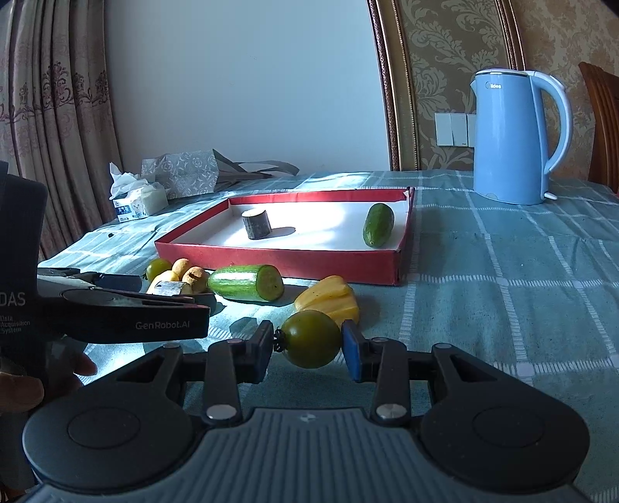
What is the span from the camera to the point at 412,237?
0.33m

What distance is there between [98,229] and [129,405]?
32.13 inches

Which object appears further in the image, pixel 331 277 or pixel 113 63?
pixel 113 63

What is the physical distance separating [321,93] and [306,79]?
0.226 ft

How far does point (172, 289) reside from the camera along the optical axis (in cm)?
23.8

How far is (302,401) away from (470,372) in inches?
4.35

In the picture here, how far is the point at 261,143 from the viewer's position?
91.1 centimetres

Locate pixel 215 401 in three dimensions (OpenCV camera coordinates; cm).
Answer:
(-2.2, 3.4, 6.0)

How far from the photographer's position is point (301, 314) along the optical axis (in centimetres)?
13.6

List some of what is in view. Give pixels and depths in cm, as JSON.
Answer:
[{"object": "counter", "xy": [502, 294], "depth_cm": 20.5}, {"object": "blue plastic kettle", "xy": [510, 139], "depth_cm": 35.5}]

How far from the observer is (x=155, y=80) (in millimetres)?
927

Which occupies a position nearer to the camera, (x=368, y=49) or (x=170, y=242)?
(x=170, y=242)

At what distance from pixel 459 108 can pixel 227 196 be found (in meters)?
0.63

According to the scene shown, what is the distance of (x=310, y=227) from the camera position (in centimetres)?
39.4

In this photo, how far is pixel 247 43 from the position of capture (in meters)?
0.76

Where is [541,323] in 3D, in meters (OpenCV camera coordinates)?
(0.181, 0.051, 0.164)

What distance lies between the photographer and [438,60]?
55.5 cm

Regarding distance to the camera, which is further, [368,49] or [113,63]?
[113,63]
